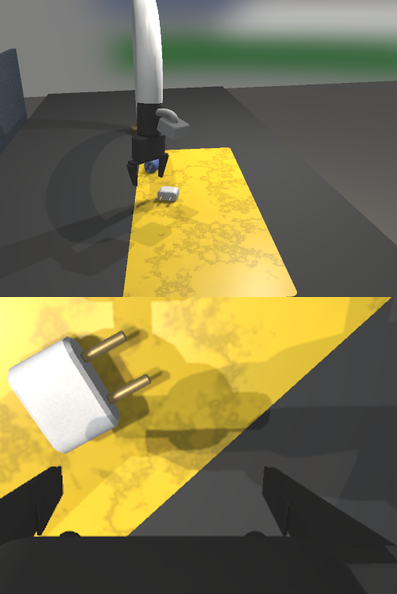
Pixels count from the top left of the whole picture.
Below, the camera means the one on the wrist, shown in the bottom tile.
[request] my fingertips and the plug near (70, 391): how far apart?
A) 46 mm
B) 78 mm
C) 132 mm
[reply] A
